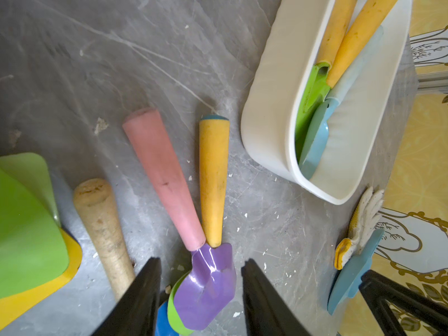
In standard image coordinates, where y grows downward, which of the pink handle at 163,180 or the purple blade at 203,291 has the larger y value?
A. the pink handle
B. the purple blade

B.

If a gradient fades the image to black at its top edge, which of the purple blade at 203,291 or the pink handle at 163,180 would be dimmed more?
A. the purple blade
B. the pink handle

B.

